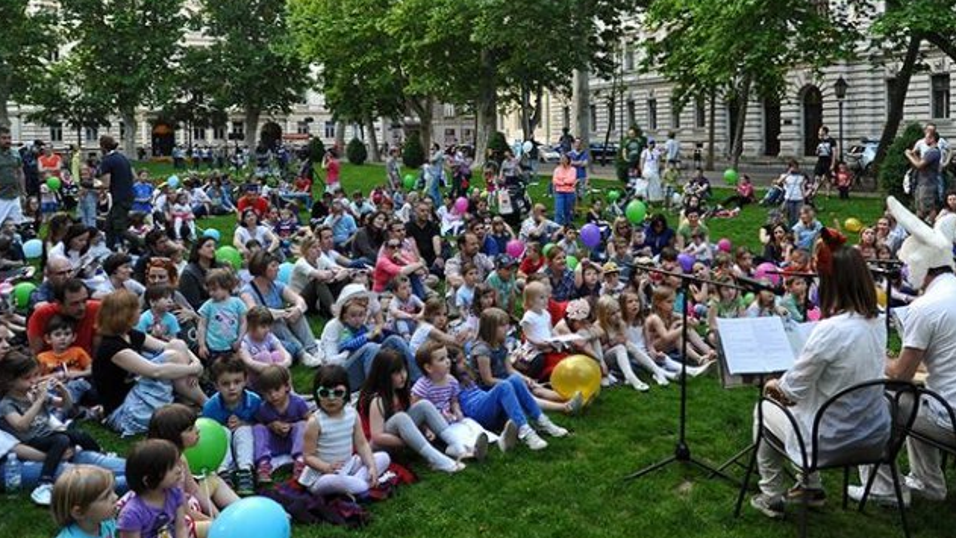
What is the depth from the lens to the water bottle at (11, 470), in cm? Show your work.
Opposite edges: (10, 453), (10, 492)
True size across the view ≈ 27.0 cm
Apparent size = 492 − 453 = 39 px
Focal length ≈ 790 px
Depth = focal length × true size / apparent size = 790 × 27.0 / 39 = 546.9 cm
